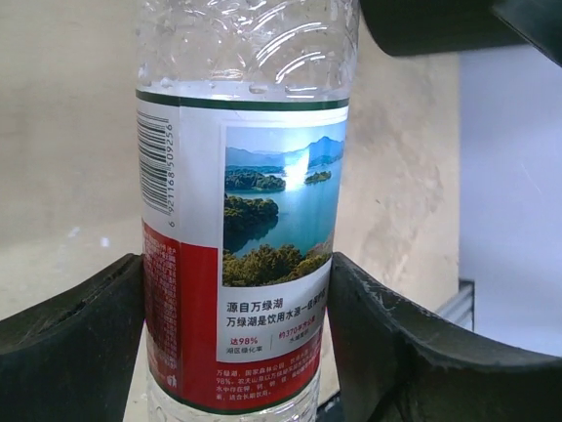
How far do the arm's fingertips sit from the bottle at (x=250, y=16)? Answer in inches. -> 3.2 inches
